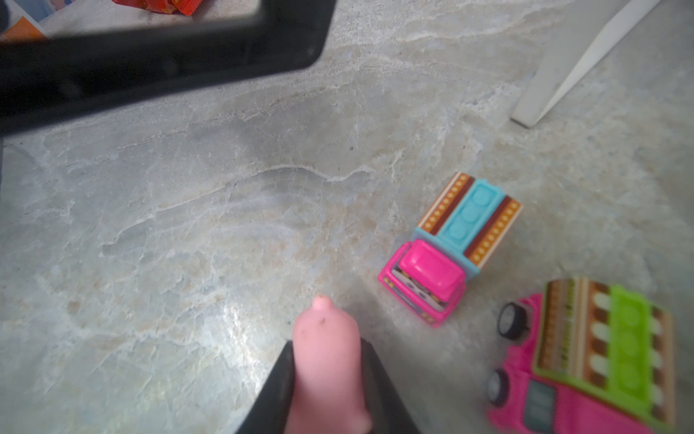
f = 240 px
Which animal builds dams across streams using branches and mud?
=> The beaver
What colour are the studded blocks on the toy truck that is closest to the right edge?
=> Lime green
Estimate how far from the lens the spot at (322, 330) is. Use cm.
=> 8.2
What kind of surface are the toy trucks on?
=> A grey, marble-like surface
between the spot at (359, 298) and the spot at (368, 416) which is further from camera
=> spot at (359, 298)
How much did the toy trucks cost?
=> The photo can't tell me that
